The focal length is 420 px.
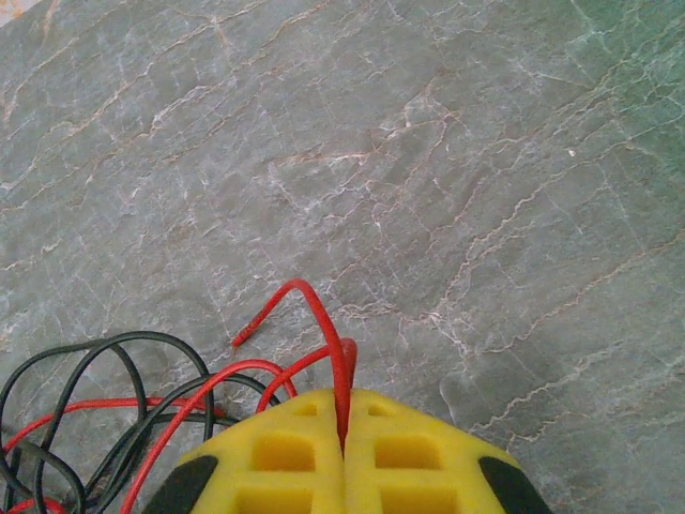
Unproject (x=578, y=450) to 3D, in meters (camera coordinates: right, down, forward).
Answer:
(0.070, 0.059, 0.125)

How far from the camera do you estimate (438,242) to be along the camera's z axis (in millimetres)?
155

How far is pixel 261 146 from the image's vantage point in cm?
19.6

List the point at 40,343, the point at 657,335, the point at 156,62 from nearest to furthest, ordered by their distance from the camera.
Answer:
the point at 657,335
the point at 40,343
the point at 156,62

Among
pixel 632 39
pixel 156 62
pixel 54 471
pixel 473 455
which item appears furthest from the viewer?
pixel 156 62

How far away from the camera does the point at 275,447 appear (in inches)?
2.82

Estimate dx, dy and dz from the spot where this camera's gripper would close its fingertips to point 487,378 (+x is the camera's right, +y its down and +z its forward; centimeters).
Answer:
(4.6, 0.6, 4.5)

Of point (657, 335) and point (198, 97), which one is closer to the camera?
point (657, 335)

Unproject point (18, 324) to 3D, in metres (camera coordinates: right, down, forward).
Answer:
(-0.178, 0.039, 0.225)

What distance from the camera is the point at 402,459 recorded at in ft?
0.239

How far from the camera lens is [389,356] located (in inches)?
5.96

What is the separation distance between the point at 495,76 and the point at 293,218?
0.325ft

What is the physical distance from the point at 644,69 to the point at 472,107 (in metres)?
0.058

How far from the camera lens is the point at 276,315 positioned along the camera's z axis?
0.171 meters

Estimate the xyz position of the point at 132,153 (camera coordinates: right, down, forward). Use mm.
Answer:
(-117, -54, 226)

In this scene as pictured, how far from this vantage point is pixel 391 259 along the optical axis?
160 millimetres

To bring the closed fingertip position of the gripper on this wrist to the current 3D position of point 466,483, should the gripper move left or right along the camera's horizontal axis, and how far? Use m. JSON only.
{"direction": "right", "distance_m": 0.016}

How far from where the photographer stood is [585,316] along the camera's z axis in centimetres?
13.3

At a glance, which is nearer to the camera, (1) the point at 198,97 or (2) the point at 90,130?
(1) the point at 198,97

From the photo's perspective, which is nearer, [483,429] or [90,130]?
[483,429]

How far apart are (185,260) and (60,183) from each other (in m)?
0.112

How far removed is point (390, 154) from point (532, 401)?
104 mm

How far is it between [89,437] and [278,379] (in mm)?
113

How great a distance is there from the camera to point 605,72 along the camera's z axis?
149mm

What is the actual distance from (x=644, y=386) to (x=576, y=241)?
48mm

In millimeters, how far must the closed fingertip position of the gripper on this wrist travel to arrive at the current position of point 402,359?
59

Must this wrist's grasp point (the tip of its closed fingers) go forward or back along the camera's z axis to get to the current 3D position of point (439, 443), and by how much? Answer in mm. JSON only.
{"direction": "back", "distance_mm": 25}
